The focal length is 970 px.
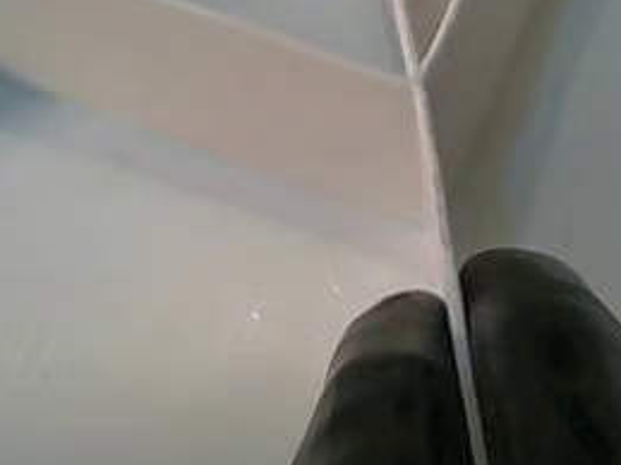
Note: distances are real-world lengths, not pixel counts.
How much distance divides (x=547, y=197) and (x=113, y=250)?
0.06m

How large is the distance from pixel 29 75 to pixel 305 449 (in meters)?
0.09

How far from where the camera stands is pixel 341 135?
12.2 cm

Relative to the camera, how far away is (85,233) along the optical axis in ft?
0.44

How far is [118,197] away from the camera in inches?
5.37

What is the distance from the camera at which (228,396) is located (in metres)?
0.12

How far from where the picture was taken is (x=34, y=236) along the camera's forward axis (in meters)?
0.14

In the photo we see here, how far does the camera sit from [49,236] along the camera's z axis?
0.445 ft

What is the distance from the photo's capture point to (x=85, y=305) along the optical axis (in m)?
0.13

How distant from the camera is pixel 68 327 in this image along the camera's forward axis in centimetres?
12.9

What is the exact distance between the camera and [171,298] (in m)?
0.13

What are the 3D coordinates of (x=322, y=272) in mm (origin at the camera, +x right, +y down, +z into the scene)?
(2, 5, 127)

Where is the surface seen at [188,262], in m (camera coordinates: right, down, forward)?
(-0.016, 0.004, 0.130)

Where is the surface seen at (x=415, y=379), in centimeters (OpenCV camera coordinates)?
(0.8, 1.2, 7.7)
